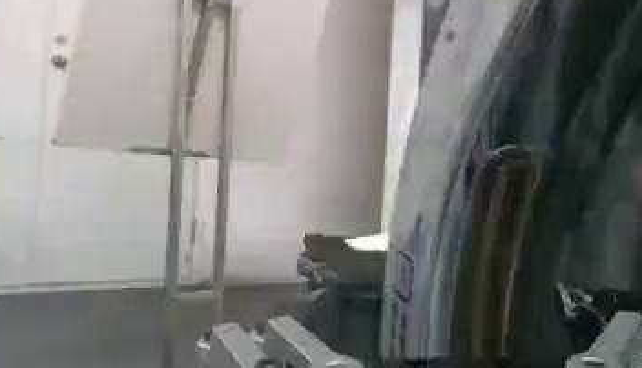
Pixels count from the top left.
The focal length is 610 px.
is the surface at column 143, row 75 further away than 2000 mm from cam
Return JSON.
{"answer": false}

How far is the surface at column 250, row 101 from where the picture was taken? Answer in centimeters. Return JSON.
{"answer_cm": 152.8}

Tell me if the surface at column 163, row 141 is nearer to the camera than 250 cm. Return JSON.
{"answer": true}

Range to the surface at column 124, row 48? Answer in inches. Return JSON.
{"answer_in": 53.2}

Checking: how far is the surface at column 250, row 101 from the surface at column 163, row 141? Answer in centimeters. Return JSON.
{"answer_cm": 23.2}

